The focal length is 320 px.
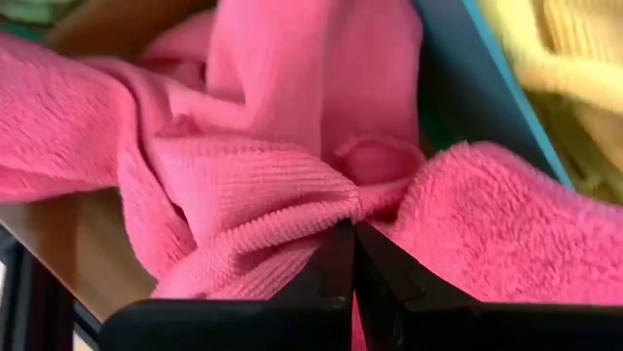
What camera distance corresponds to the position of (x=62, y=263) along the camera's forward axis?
150 mm

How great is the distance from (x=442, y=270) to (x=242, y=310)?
0.088 metres

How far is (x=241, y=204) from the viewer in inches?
4.10

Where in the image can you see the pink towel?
[355,203]

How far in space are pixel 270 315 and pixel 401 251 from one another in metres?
0.051

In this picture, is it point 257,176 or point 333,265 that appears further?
point 257,176

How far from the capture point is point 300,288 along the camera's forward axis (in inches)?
2.40

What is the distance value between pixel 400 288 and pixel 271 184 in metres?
0.056

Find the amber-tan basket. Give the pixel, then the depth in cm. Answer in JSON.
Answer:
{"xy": [79, 243], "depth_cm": 15.7}

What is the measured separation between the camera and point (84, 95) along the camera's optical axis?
0.125 meters

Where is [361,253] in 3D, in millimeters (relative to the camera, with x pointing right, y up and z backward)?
(12, -19, -83)

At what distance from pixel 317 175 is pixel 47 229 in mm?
141

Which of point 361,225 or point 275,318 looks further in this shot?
point 361,225

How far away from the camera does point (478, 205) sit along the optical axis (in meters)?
0.108

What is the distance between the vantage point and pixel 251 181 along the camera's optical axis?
104 millimetres

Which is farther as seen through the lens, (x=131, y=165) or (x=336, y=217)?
(x=131, y=165)

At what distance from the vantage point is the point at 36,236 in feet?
0.482

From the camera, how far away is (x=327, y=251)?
0.078 meters

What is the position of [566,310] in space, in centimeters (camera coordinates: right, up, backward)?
(2.8, -1.4, -3.4)
